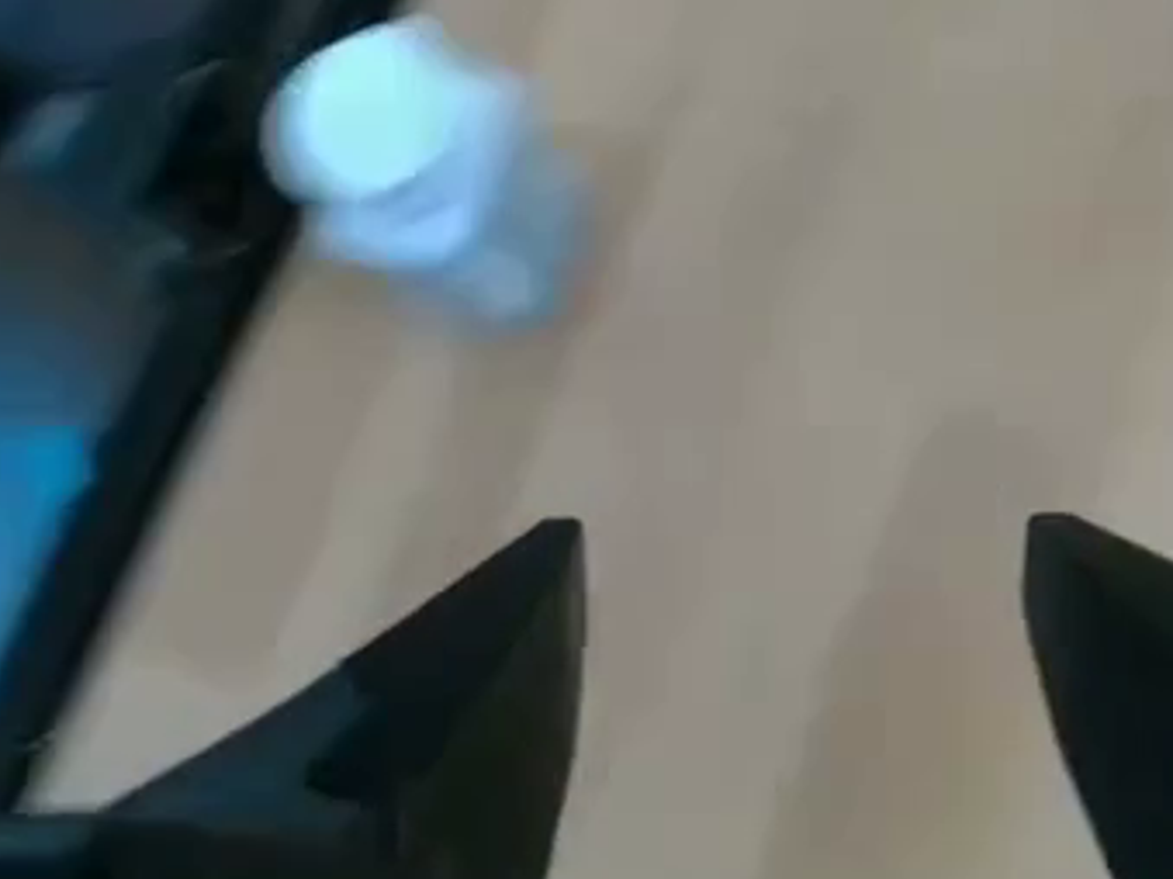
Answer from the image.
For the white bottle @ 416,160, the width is 5.4 cm.
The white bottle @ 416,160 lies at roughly 24.0 cm from the camera.
